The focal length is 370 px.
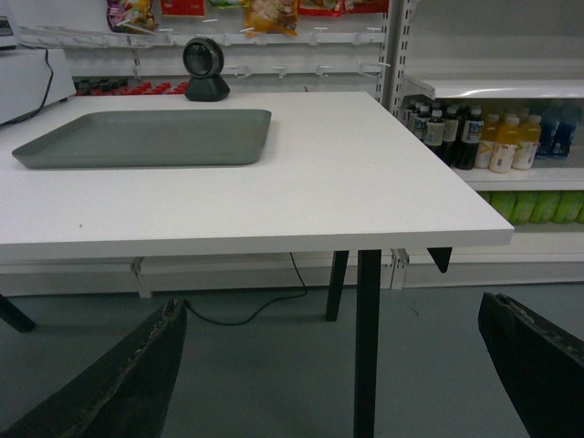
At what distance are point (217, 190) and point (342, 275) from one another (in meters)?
0.70

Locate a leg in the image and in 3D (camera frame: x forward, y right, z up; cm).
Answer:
[366, 338], at (66.8, 12.5, -20.7)

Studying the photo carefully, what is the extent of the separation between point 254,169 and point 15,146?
0.42 m

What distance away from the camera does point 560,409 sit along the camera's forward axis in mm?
74

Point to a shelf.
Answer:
(493, 86)

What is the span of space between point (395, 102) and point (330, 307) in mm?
833

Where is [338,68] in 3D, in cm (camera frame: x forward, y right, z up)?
(135.4, 14.9, 58.4)

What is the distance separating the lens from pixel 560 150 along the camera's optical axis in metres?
1.38

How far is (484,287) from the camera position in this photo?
4.553ft

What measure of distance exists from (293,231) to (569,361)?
11.49 inches

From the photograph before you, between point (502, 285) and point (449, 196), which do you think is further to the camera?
point (502, 285)

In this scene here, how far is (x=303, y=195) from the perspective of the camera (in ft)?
1.39

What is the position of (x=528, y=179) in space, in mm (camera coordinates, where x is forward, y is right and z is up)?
(1211, 773, 155)

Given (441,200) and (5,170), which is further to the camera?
(5,170)

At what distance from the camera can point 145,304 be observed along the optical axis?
133.1cm

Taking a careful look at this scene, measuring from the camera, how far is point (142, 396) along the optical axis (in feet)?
0.25

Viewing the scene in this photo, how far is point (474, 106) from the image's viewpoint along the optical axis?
1265mm

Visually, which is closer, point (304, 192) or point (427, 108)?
point (304, 192)
